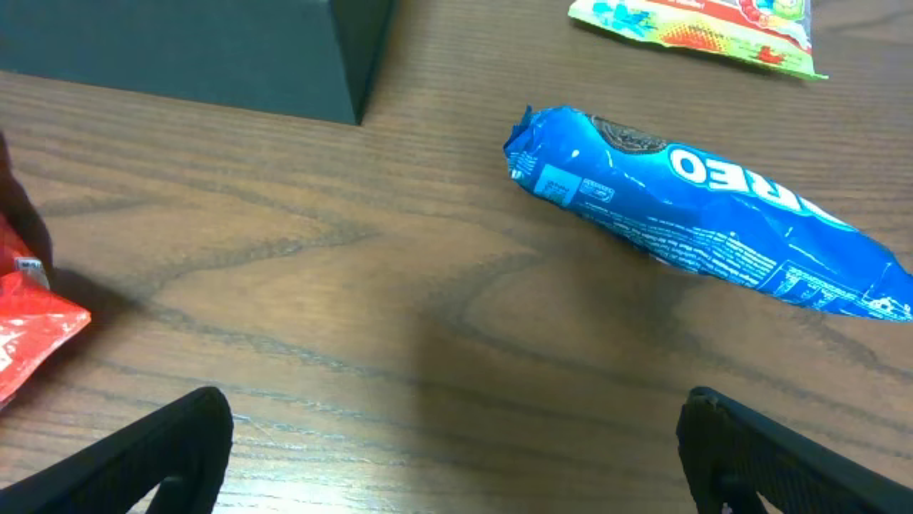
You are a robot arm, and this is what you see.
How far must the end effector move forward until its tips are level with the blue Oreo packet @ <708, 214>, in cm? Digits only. 11.0
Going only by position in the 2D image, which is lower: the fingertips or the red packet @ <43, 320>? the fingertips
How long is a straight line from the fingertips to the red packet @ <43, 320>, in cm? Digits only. 17.0
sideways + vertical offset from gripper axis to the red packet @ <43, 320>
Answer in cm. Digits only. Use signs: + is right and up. (-15.3, -2.2)
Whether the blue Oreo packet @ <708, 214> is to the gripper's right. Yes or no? yes
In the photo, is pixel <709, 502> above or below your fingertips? below
